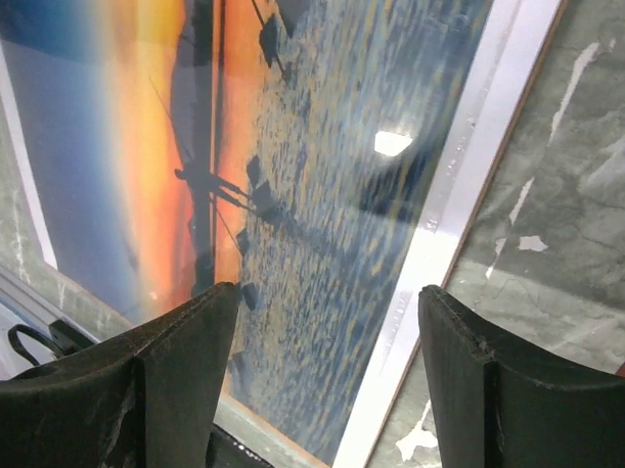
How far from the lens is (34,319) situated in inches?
18.77

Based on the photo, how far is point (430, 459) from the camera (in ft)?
0.728

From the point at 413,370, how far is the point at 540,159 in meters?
0.112

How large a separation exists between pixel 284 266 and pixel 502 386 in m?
0.152

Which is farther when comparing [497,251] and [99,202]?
[99,202]

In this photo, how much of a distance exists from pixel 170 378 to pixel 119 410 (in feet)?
0.068

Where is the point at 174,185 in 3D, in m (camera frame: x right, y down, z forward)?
(-0.071, -0.025, 0.236)

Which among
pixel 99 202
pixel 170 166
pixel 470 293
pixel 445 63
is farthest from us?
pixel 99 202

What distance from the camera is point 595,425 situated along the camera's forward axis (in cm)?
4.5

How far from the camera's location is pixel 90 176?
0.925ft

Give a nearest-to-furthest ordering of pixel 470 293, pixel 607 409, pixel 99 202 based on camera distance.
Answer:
1. pixel 607 409
2. pixel 470 293
3. pixel 99 202

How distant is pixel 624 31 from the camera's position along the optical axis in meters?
0.105

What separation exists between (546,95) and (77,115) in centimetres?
24.4

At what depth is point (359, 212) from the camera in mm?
174

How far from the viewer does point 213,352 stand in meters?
0.125

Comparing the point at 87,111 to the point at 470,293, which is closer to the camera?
the point at 470,293

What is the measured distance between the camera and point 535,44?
0.115 m

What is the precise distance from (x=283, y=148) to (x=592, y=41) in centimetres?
11.3

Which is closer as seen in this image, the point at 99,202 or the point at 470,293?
the point at 470,293

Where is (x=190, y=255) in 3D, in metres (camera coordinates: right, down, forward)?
(-0.069, 0.013, 0.257)

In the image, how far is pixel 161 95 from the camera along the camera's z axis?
0.691ft

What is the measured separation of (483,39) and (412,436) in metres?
0.186

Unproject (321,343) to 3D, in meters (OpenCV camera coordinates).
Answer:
(0.005, 0.056, 0.225)
